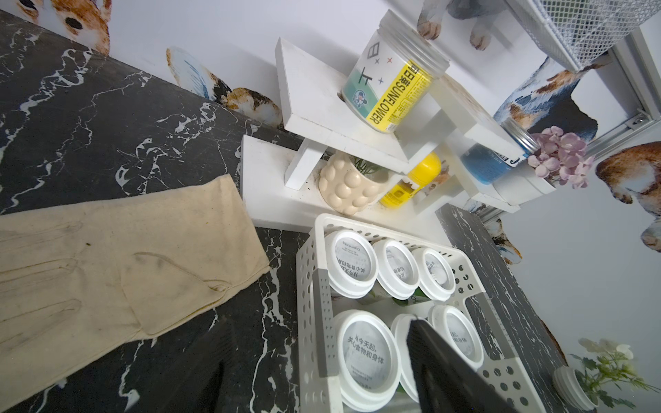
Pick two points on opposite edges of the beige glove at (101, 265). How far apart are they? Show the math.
Physical size ~ 12.6 cm
Edges: (72, 205), (137, 339)
Size in the image = sqrt((137 - 72)**2 + (339 - 205)**2) = 149 px
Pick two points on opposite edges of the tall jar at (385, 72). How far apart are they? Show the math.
Physical size ~ 7.6 cm
Edges: (362, 52), (418, 100)
Size in the image = sqrt((418 - 362)**2 + (100 - 52)**2) = 74 px
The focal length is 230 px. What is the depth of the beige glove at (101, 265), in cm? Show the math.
Distance = focal length * physical size / size in the image = 230 * 12.6 / 149 = 19.4 cm
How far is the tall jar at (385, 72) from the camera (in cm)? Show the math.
Distance = focal length * physical size / size in the image = 230 * 7.6 / 74 = 23.6 cm
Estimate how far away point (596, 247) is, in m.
0.56
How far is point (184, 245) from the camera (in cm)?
23.0
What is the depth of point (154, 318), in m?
0.19
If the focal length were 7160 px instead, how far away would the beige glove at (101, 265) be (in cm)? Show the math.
Distance = focal length * physical size / size in the image = 7160 * 12.6 / 149 = 605.5 cm
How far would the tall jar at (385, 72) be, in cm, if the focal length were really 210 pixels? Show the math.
Distance = focal length * physical size / size in the image = 210 * 7.6 / 74 = 21.6 cm
